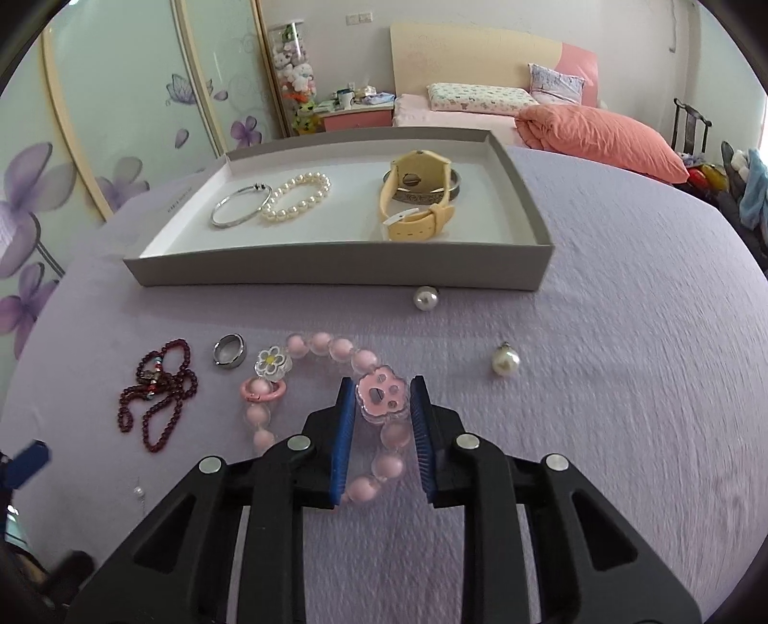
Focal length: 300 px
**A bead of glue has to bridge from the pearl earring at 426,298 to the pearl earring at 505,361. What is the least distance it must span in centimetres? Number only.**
4.1

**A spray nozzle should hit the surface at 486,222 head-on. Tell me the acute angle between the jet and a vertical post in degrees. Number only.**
0

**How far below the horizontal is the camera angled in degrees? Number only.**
52

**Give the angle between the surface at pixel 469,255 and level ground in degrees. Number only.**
89

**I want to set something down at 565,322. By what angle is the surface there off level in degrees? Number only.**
0

